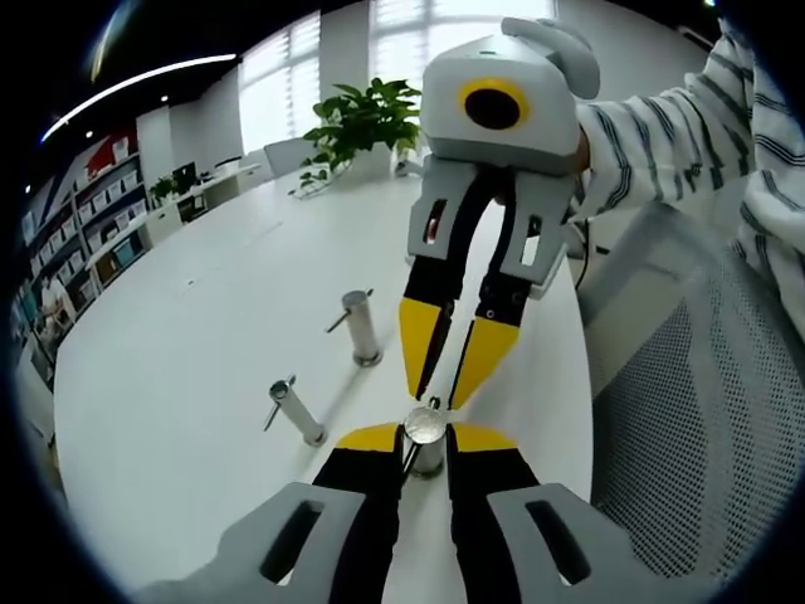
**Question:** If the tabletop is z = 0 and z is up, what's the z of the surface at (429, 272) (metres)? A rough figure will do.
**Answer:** about 0.11 meters

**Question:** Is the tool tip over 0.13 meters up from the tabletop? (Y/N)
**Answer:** N

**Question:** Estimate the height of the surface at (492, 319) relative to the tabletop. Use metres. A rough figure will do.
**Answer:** about 0.10 meters

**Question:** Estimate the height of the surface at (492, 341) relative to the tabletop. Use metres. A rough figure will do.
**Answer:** about 0.09 meters

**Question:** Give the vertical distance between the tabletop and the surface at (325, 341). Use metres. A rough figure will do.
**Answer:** about 0.00 meters

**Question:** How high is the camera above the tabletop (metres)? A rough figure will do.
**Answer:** about 0.18 meters

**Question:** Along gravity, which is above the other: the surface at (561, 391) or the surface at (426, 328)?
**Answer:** the surface at (426, 328)

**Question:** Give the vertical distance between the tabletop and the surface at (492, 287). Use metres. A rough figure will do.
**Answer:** about 0.11 meters

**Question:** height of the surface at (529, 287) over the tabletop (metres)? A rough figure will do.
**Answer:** about 0.11 meters

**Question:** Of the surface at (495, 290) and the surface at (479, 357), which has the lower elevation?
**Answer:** the surface at (479, 357)

